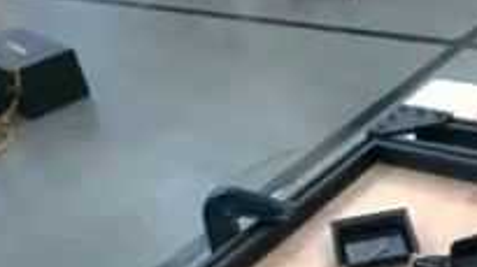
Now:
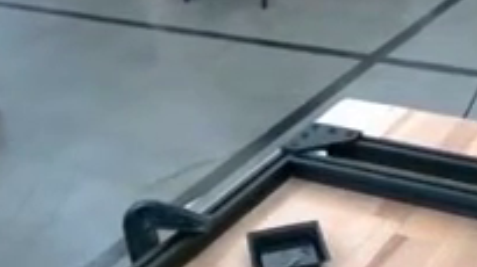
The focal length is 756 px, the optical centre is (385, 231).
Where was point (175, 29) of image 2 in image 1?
[263, 19]
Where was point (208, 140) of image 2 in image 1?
[294, 129]
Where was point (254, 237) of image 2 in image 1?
[338, 227]
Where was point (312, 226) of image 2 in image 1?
[400, 214]
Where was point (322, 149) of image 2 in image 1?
[410, 132]
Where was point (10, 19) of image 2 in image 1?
[106, 15]
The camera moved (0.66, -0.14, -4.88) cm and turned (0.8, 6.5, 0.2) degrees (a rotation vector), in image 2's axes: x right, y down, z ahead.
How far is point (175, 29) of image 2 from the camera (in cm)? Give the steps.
Match in image 1: (263, 19)
Lens distortion: small
Corrected for the turn = (263, 19) rotated by (-0.8, -6.5, -0.2) degrees = (173, 26)
Parallax in y = 26 - 29 = -3 px, too small to triangulate
Estimated depth ≈ 363.9 cm
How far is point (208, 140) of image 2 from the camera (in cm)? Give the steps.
Match in image 1: (294, 129)
Lens distortion: small
Corrected for the turn = (294, 129) rotated by (-0.8, -6.5, -0.2) degrees = (205, 138)
Parallax in x = 205 - 208 = -3 px, too small to triangulate
Estimated depth ≈ 267.1 cm
